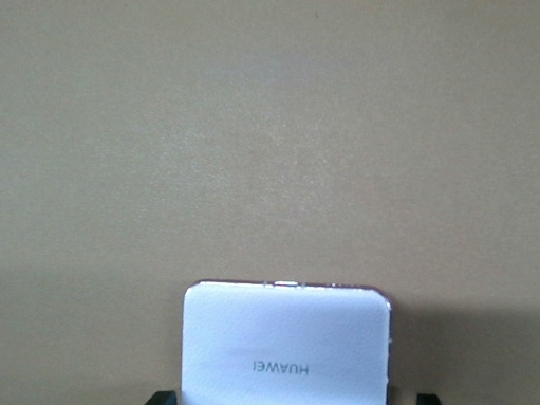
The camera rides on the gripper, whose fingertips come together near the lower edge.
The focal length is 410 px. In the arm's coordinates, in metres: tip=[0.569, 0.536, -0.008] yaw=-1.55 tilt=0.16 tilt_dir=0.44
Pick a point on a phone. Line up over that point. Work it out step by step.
Phone: at (286, 371)
Where the gripper would land: (300, 404)
Error right in the image: about -0.002 m
Error up in the image: about 0.018 m
Image right, in the arm's axes = (cos(yaw), sin(yaw)) = (cos(-1.55), sin(-1.55)) = (0.021, -1.000)
Image up, in the arm's axes = (-sin(yaw), cos(yaw)) = (1.000, 0.021)
Move = error right * image right + error up * image up = -0.002 * (0.021, -1.000) + 0.018 * (1.000, 0.021) = (0.018, 0.002) m
Target = tip + move = (0.569, 0.536) + (0.018, 0.002) = (0.587, 0.538) m
Distance to move = sqrt(0.018^2 + 0.002^2) = 0.018 m
Lined up already (within 0.02 m)? 0.018 < 0.02, so yes
